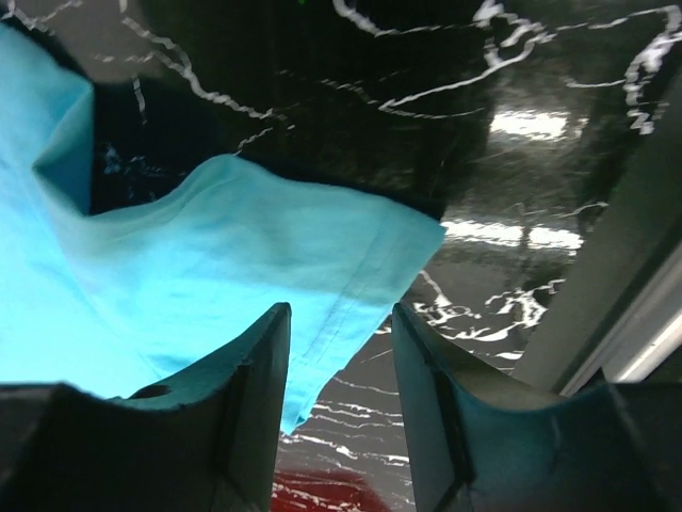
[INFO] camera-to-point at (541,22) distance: 0.091 m.
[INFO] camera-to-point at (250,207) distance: 0.140 m.
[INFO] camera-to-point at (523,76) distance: 0.100 m.
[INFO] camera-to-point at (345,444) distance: 0.283 m.
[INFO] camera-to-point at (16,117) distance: 0.122 m.
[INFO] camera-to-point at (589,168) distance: 0.114 m.
